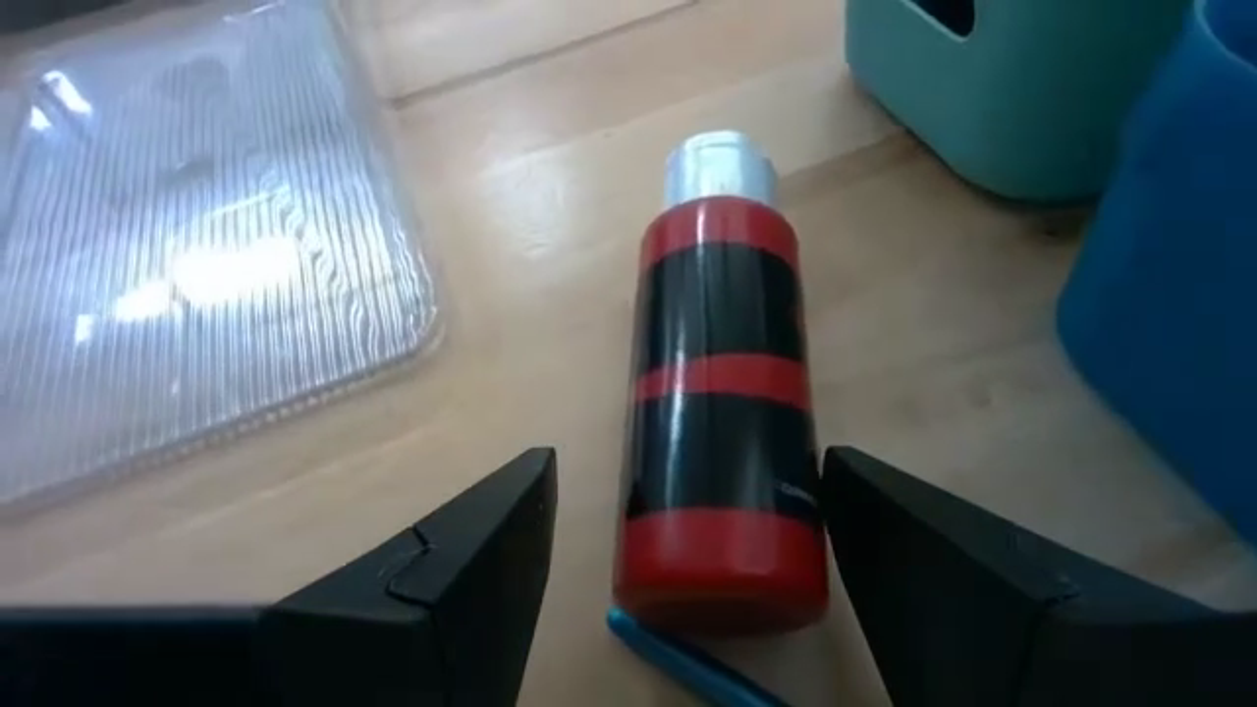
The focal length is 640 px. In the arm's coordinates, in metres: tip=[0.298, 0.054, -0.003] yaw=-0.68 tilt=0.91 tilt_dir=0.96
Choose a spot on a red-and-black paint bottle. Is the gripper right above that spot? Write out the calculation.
Red-and-black paint bottle: pixel (719, 403)
Going straight down, the gripper lands at: (692, 470)
Gap right in the image: about 0.005 m
Gap up in the image: about 0.005 m
Image right, in the arm's axes = (cos(yaw), sin(yaw)) = (cos(-0.68), sin(-0.68)) = (0.778, -0.629)
Image up, in the arm's axes = (-sin(yaw), cos(yaw)) = (0.629, 0.778)
Move = gap right * image right + gap up * image up = 0.005 * (0.778, -0.629) + 0.005 * (0.629, 0.778) = (0.007, 0.001) m
Goal = tip + move = (0.298, 0.054) + (0.007, 0.001) = (0.305, 0.055) m
Length of the move = sqrt(0.007^2 + 0.001^2) = 0.007 m
Lined up (within 0.02 m)? 0.007 < 0.02, so yes
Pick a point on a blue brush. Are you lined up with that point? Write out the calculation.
Blue brush: pixel (678, 664)
Going straight down, the gripper lands at: (692, 470)
Gap right in the image: about -0.004 m
Gap up in the image: about -0.029 m
Image right, in the arm's axes = (cos(yaw), sin(yaw)) = (cos(-0.68), sin(-0.68)) = (0.778, -0.629)
Image up, in the arm's axes = (-sin(yaw), cos(yaw)) = (0.629, 0.778)
Move = gap right * image right + gap up * image up = -0.004 * (0.778, -0.629) + (-0.029) * (0.629, 0.778) = (-0.021, -0.020) m
Goal = tip + move = (0.298, 0.054) + (-0.021, -0.020) = (0.277, 0.034) m
Length of the move = sqrt((-0.021)^2 + (-0.020)^2) = 0.029 m
Lined up (within 0.02 m)? 0.029 >= 0.02, so no
